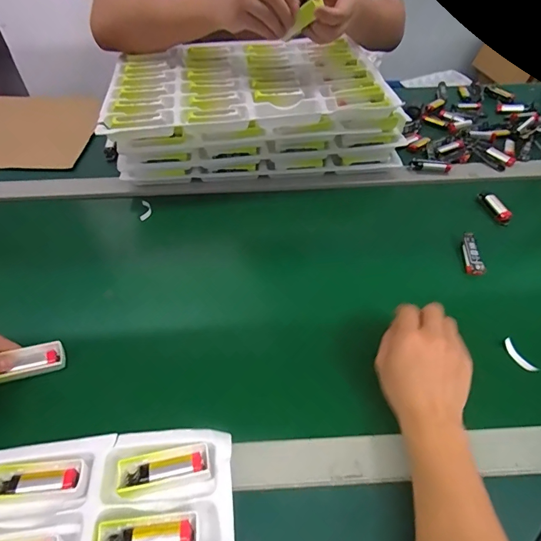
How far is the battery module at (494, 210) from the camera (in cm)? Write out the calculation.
Endpoints: (480, 193), (508, 223)
Actual span ≈ 6.2 cm
Span in pixels = √((508 − 480)² + (223 − 193)²) = 41 px
Focal length ≈ 400 px
Distance from the camera = focal length × actual span ÷ span in pixels = 400 × 6.2 ÷ 41 = 60.5 cm
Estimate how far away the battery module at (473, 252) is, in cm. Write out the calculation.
Endpoints: (464, 233), (478, 275)
Actual span ≈ 6.1 cm
Span in pixels = √((478 − 464)² + (275 − 233)²) = 44 px
Distance from the camera = focal length × actual span ÷ span in pixels = 400 × 6.1 ÷ 44 = 55.5 cm
